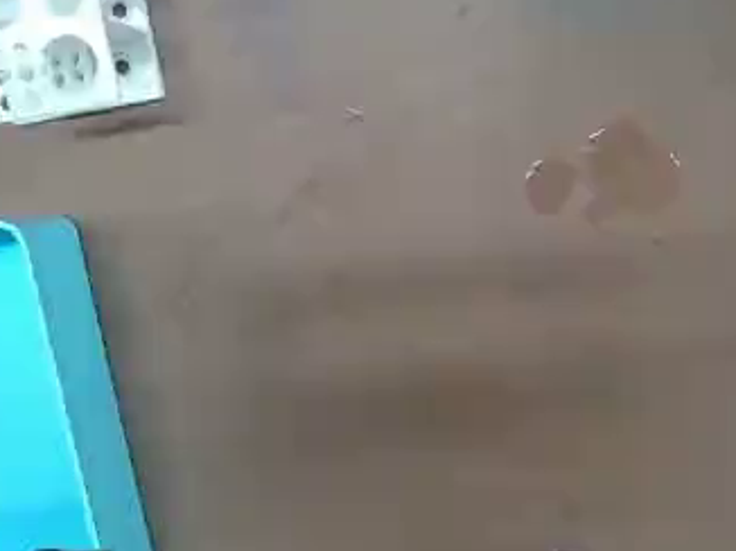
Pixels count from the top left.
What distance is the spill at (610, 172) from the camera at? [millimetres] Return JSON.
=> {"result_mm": 556}
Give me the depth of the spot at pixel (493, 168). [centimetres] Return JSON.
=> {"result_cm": 55.8}
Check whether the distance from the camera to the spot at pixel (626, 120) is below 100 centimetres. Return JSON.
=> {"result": true}
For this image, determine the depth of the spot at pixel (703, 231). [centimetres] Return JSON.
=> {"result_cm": 56.1}
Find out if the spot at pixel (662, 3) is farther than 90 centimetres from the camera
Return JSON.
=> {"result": false}
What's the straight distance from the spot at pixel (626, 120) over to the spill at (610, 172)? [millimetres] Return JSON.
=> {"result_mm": 33}
